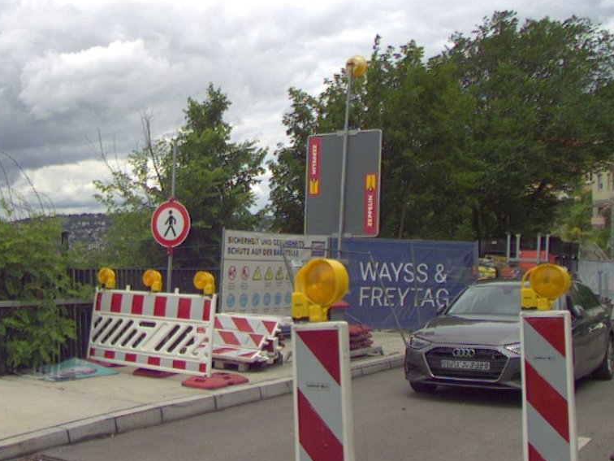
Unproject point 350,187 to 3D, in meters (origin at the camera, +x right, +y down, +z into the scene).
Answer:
(0.62, -0.65, 13.32)

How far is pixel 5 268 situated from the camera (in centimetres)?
955

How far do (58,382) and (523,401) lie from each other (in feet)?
17.6

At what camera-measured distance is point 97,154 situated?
53.2 feet

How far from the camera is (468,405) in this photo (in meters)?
9.73

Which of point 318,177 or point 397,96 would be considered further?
point 397,96

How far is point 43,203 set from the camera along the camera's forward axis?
34.2ft

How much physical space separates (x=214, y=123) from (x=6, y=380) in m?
9.88

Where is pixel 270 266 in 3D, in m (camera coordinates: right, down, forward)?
(-0.67, 0.61, 14.50)

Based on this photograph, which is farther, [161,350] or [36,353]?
[161,350]

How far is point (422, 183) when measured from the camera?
88.3 feet

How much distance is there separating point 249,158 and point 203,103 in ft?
6.48

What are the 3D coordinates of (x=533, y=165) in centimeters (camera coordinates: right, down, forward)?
(870, -246, 3553)

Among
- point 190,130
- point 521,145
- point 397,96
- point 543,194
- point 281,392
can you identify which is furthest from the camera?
point 543,194

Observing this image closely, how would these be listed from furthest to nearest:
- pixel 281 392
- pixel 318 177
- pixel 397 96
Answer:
pixel 397 96 > pixel 318 177 > pixel 281 392

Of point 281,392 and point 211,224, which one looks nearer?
point 281,392

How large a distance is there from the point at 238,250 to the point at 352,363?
2.77 meters

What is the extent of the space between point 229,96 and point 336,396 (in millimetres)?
9185

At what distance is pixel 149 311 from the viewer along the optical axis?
33.5 ft

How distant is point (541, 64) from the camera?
40395 millimetres

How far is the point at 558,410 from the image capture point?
9.53m

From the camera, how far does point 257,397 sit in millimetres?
9771

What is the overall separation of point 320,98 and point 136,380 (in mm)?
15672
